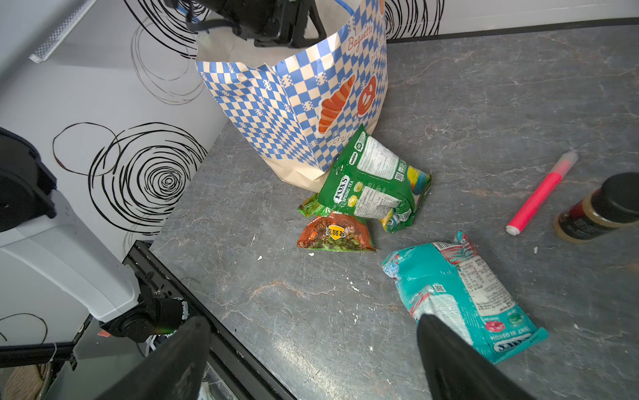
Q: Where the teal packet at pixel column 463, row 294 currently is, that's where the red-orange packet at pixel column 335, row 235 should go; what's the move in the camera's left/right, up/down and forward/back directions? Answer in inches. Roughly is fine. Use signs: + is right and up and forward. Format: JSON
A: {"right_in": 6, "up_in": -2, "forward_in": -4}
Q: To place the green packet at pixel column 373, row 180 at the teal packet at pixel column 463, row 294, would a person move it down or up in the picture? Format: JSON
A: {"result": "down"}
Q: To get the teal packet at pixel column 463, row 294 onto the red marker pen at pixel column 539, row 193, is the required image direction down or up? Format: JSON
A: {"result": "up"}
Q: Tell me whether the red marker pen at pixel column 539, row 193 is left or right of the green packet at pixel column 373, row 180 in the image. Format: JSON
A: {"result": "right"}
